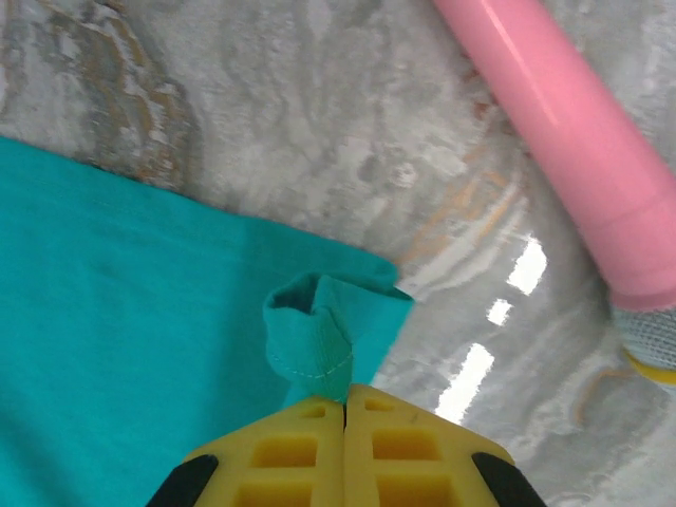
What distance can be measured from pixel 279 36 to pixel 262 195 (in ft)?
0.186

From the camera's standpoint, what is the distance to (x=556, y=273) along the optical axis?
0.159 metres

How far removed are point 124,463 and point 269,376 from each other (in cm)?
7.5

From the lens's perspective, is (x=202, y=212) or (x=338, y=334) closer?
(x=338, y=334)

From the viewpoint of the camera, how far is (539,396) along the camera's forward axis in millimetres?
169

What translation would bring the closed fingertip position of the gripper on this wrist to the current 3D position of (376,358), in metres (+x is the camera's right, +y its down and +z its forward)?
(0.014, 0.006, 0.072)

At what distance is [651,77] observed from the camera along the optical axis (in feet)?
0.476

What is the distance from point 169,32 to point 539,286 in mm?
167

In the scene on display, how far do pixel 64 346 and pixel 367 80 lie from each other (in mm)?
157

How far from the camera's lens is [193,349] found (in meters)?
0.164

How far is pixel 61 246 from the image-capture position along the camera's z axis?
158 millimetres

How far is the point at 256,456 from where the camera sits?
0.068 meters

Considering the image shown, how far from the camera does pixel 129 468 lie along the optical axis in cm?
17.3

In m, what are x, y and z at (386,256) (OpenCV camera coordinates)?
(0.018, 0.001, 0.159)

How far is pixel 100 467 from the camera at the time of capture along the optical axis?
173 millimetres

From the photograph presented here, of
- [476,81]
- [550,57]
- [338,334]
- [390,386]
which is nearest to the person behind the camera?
[338,334]

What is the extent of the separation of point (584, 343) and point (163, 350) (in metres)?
0.169

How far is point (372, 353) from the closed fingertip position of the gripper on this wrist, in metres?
0.071

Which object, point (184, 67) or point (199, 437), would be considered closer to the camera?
point (184, 67)

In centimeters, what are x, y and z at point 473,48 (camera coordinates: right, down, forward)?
(4.2, -6.5, 12.9)

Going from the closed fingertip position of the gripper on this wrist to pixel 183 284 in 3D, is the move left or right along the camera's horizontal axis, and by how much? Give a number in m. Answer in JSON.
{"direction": "left", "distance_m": 0.062}

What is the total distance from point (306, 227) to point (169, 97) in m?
0.069

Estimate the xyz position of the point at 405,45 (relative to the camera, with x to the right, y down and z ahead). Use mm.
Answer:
(23, -74, 145)

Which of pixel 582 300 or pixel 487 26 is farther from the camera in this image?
pixel 582 300

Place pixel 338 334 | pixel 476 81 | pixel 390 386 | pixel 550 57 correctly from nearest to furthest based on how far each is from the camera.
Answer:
pixel 338 334, pixel 550 57, pixel 476 81, pixel 390 386

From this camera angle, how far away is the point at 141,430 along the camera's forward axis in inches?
6.67

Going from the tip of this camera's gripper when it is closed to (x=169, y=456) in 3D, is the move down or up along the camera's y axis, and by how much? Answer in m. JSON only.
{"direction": "down", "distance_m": 0.050}
